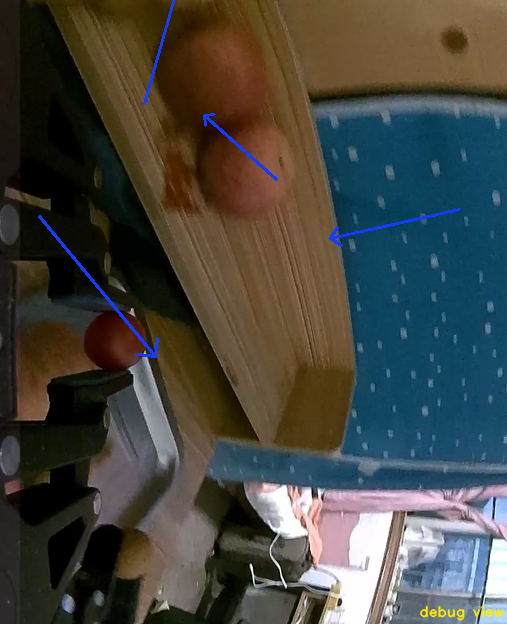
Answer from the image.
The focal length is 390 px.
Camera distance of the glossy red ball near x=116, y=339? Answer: 14.3 cm
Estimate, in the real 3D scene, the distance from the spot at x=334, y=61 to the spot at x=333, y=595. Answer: 209.5 cm
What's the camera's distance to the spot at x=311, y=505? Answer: 202.2 cm
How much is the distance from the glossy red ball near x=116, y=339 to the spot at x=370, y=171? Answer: 24.4 cm
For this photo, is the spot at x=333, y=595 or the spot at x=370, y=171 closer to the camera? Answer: the spot at x=370, y=171
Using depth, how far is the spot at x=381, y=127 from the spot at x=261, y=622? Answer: 222.9 cm
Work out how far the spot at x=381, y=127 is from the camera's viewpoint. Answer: 26.4 cm
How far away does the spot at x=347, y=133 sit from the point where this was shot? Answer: 28.0 cm
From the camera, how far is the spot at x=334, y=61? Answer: 23.3 cm
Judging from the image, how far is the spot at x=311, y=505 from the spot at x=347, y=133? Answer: 214.5 cm
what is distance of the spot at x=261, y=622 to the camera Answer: 161.7 cm
